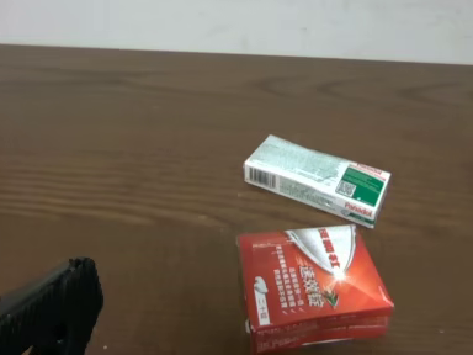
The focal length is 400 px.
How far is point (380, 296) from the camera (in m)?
0.237
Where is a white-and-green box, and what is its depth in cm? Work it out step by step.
Position in the image: (322, 180)
Edges: (250, 157), (382, 201)
Size in pixels = √((382 - 250)² + (201 - 157)²) = 139 px
Actual size ≈ 11.7 cm
Depth = focal length × actual size / size in pixels = 400 × 11.7 / 139 = 33.7 cm
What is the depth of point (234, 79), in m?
0.544
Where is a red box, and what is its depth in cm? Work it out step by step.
Position in the image: (317, 297)
Edges: (245, 294), (381, 280)
Size in pixels = √((381 - 245)² + (294 - 280)²) = 137 px
Actual size ≈ 8.4 cm
Depth = focal length × actual size / size in pixels = 400 × 8.4 / 137 = 24.5 cm
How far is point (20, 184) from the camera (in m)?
0.356
